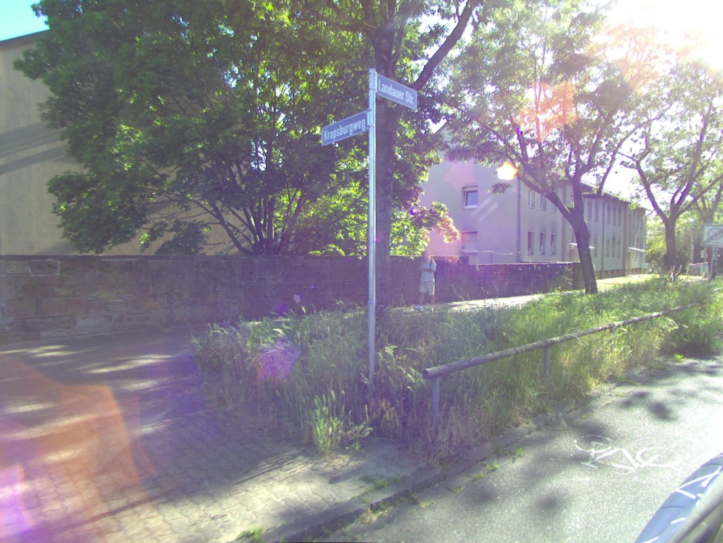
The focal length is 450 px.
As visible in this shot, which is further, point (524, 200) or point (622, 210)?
point (622, 210)

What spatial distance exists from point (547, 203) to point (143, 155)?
1068 inches

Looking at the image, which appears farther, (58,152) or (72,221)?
(58,152)

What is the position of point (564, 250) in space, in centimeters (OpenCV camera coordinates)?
(1407, -138, 3231)

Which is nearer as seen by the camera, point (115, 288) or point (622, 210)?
point (115, 288)

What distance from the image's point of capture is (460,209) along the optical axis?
94.4ft

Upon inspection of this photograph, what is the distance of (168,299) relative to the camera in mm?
8795

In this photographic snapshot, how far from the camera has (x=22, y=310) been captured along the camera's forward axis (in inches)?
278

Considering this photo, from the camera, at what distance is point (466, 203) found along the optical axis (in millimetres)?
28782

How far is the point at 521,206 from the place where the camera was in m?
26.5

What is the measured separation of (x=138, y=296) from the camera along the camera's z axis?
8377 mm

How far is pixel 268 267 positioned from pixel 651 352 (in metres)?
7.63

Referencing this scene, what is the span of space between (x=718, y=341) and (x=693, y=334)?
539mm

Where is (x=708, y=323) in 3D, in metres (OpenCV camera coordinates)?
(6.54, 0.95, 9.00)

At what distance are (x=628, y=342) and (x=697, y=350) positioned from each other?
2.24 metres

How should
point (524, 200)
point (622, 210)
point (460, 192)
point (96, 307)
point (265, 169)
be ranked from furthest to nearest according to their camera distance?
point (622, 210) > point (460, 192) > point (524, 200) > point (265, 169) > point (96, 307)

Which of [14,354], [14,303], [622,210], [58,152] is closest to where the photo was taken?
[14,354]

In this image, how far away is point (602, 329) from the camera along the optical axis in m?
7.58

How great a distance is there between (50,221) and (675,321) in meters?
16.9

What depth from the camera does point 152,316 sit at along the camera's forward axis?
861 centimetres

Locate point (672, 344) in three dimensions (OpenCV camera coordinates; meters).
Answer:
(5.62, 1.27, 8.59)

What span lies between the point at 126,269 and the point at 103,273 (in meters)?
0.40

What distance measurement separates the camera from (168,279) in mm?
8795
